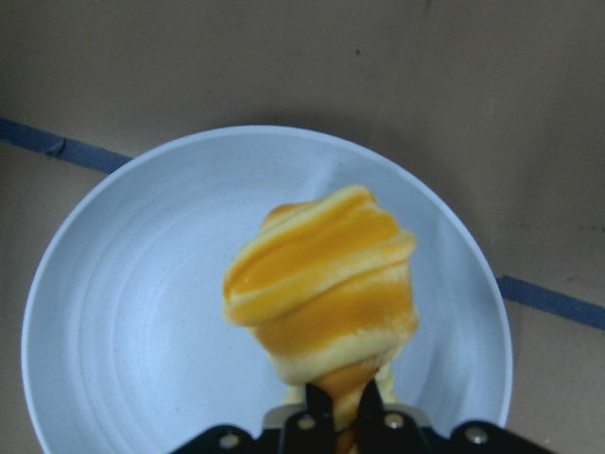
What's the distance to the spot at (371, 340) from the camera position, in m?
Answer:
0.125 m.
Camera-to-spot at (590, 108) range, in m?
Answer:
0.187 m.
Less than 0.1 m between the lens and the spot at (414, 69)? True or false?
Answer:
False.
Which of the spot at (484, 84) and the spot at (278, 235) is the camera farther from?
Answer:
The spot at (484, 84).
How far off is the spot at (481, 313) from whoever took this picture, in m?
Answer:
0.180 m.
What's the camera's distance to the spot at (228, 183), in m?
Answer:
0.185 m.
